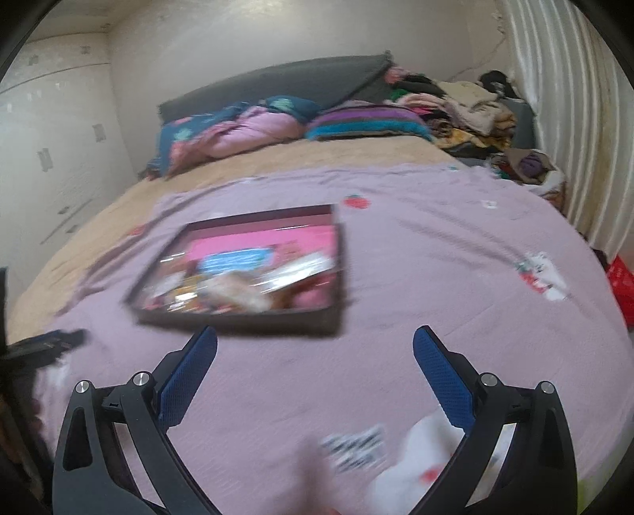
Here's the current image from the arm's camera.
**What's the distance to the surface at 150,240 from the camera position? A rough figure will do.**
~46 cm

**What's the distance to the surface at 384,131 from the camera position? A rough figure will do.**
~103 cm

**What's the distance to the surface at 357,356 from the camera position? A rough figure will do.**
~21 cm

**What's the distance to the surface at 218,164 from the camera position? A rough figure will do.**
~112 cm

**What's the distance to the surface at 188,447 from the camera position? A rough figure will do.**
~15 cm

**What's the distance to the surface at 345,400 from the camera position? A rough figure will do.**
~18 cm

